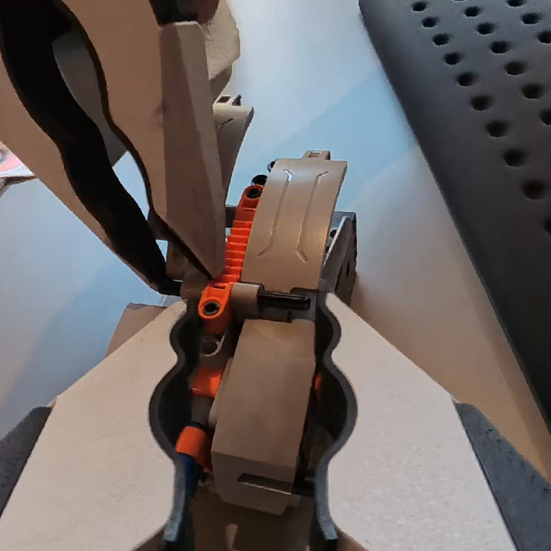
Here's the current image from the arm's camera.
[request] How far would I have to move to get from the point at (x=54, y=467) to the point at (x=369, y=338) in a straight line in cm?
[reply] approximately 6.7 cm
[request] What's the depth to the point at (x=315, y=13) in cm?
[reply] approximately 40.1 cm
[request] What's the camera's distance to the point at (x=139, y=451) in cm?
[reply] approximately 8.0 cm
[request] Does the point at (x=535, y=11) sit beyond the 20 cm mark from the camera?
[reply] yes
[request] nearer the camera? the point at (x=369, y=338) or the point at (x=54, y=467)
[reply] the point at (x=54, y=467)
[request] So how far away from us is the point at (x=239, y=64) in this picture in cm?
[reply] approximately 37.3 cm
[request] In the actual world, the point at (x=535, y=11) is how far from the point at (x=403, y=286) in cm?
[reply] approximately 18.9 cm
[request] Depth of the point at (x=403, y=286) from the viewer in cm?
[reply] approximately 22.2 cm
